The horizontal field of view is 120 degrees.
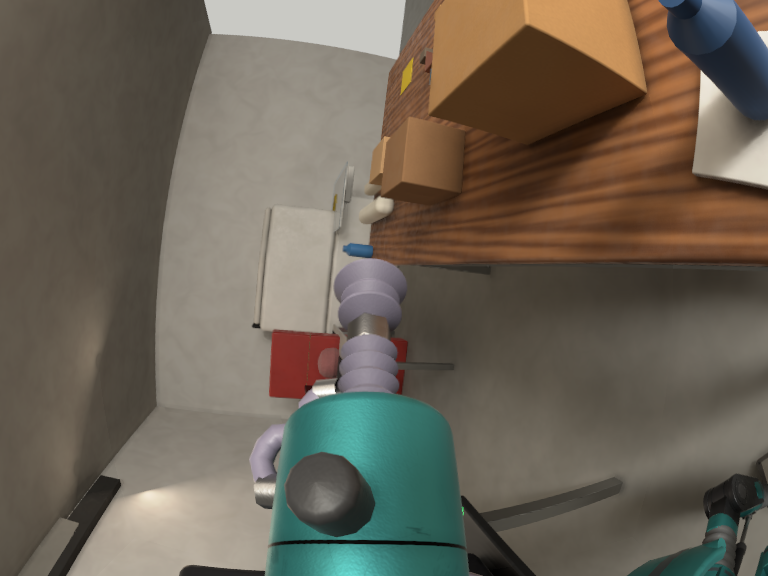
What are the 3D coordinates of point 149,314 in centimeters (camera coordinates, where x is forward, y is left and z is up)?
(431.2, 319.9, -36.2)

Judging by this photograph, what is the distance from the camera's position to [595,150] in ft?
1.871

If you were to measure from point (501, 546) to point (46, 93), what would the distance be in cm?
332.7

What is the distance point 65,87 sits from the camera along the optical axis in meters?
1.646

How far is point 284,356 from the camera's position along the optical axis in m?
3.606

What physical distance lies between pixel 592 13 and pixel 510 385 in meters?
2.049

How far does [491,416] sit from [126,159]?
13.422 ft

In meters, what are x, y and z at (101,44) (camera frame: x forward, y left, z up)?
(1.889, 2.297, 1.980)

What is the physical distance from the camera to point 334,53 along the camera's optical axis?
5028mm

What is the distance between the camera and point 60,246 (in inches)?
81.22

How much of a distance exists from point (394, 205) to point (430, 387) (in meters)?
1.982

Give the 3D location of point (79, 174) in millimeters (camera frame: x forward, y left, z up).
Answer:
(2173, 2480, 924)

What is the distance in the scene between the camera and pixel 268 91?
481.4 centimetres

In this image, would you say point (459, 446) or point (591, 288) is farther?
point (459, 446)

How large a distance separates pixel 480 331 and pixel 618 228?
2.082 m

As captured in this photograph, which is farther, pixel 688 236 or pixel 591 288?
pixel 591 288

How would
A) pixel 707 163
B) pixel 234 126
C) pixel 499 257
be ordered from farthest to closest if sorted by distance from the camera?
pixel 234 126 > pixel 499 257 > pixel 707 163

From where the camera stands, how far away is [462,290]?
2871 mm

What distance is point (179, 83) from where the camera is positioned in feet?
12.911

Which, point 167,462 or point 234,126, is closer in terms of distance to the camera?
point 167,462

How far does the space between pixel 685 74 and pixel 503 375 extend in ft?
6.770

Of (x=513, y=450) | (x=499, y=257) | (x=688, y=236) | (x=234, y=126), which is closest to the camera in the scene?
(x=688, y=236)

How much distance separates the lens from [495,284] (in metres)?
2.411
